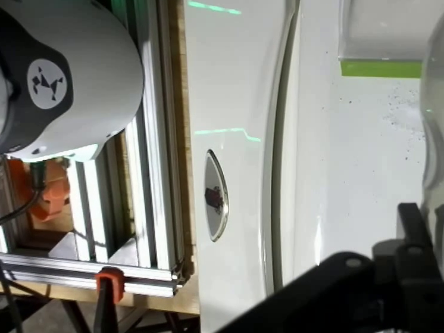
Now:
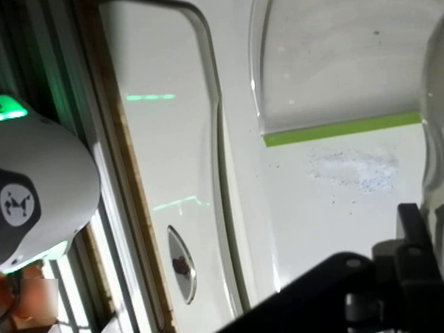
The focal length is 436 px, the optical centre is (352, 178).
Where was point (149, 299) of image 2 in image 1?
[173, 228]
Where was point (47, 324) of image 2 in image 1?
[63, 231]
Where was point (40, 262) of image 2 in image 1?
[66, 162]
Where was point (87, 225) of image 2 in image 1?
[121, 132]
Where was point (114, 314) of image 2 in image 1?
[133, 236]
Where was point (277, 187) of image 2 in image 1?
[343, 128]
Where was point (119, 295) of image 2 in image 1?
[143, 216]
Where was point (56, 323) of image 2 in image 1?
[72, 231]
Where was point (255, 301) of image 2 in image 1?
[288, 255]
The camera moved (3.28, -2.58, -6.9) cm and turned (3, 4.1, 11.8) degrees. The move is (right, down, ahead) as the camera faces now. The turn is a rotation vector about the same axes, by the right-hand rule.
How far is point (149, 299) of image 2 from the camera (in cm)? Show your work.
Same point in image 1: (173, 228)
Lens distortion: small
Without the rotation = (173, 228) rotated by (-3, -4.1, -11.8) degrees = (151, 294)
Parallax in y = 294 − 299 = -5 px, too small to triangulate
Depth ≈ 54.7 cm
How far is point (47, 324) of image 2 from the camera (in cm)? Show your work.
Same point in image 1: (63, 231)
Lens distortion: small
Without the rotation = (63, 231) rotated by (-3, -4.1, -11.8) degrees = (33, 323)
Parallax in x = 33 − 47 = -14 px
Pixels from centre = 33 − 352 = -319 px
Depth = (focal length × move right − pixels from centre × move ahead) / parallax = (436 × 3.28 − (-319) × (-6.9)) / (-14) = (1430.08 − 2201.1) / (-14) = -771.02 / (-14) = 55.1 cm
